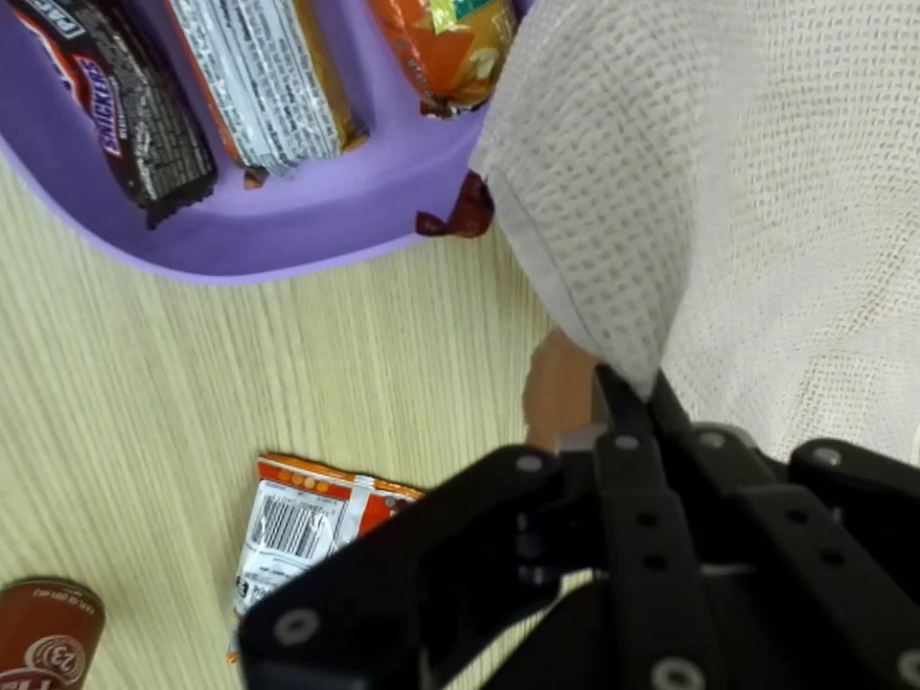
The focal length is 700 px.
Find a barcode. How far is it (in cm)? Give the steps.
Pixel: (289, 525)
Edges: (258, 517), (322, 536)
Apparent size = sqrt((322 - 258)**2 + (536 - 517)**2) = 67 px
True size ~ 3.2 cm
Depth = focal length * true size / apparent size = 700 * 3.2 / 67 = 33.4 cm
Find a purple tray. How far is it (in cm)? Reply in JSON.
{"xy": [328, 218], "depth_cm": 27.4}
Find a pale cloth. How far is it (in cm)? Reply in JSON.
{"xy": [660, 118], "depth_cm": 15.2}
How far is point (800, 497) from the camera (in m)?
0.101
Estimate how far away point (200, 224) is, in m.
0.269
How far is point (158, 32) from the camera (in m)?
0.232
